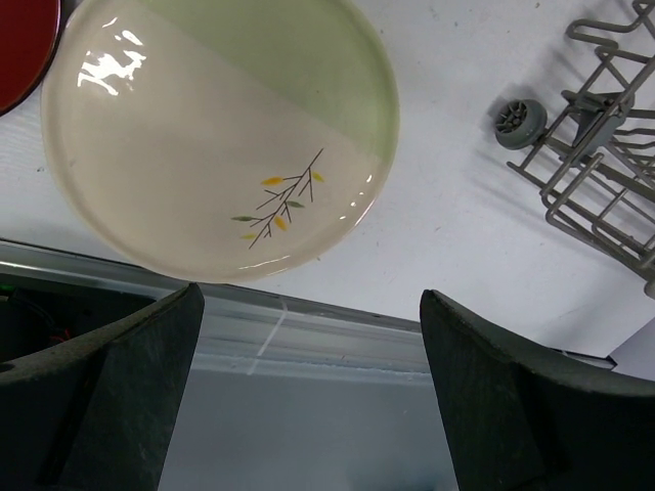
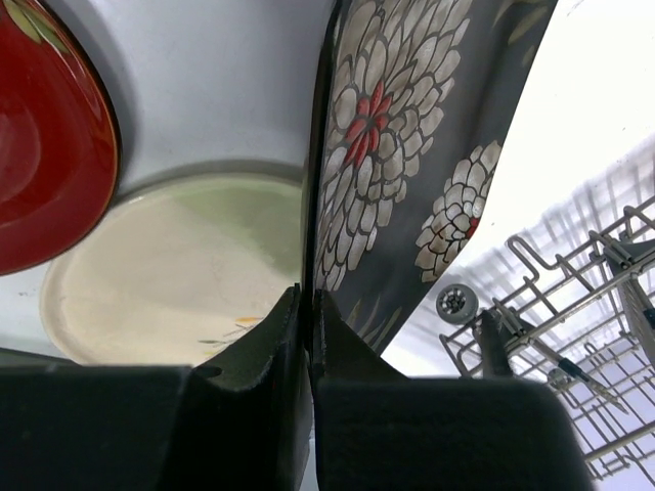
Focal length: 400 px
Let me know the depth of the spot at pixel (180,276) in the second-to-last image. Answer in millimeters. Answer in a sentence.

The image puts the spot at pixel (180,276) in the second-to-last image at a depth of 291 mm.

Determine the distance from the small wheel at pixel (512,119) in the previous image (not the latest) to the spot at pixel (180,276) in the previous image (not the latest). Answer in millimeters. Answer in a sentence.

The direct distance between the small wheel at pixel (512,119) in the previous image (not the latest) and the spot at pixel (180,276) in the previous image (not the latest) works out to 262 mm.

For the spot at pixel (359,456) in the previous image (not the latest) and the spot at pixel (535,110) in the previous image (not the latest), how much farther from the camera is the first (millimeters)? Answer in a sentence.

The depth of the spot at pixel (359,456) in the previous image (not the latest) minus the depth of the spot at pixel (535,110) in the previous image (not the latest) comes out to 346 mm.

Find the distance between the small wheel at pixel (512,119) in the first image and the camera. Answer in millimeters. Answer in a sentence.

The small wheel at pixel (512,119) in the first image appears at a camera distance of 280 mm.

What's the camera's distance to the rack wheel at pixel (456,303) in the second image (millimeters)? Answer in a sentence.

From the lens, the rack wheel at pixel (456,303) in the second image is about 337 mm away.

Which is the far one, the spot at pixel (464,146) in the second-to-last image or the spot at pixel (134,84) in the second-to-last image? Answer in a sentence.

Of the spot at pixel (464,146) in the second-to-last image and the spot at pixel (134,84) in the second-to-last image, the one farther from the camera is the spot at pixel (464,146) in the second-to-last image.

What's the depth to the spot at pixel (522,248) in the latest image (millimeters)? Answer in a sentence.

From the lens, the spot at pixel (522,248) in the latest image is about 362 mm away.

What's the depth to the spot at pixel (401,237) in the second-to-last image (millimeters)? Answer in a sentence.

Relative to the camera, the spot at pixel (401,237) in the second-to-last image sits at a depth of 354 mm.

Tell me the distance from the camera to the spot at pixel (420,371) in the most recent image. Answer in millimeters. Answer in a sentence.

The spot at pixel (420,371) in the most recent image sits 507 mm from the camera.

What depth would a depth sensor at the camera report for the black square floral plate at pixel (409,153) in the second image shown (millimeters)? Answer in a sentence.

Seen from the camera, the black square floral plate at pixel (409,153) in the second image shown lies at a depth of 191 mm.

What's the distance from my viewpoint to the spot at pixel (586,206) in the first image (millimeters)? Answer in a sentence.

Along the camera's viewing axis, the spot at pixel (586,206) in the first image is 402 mm out.

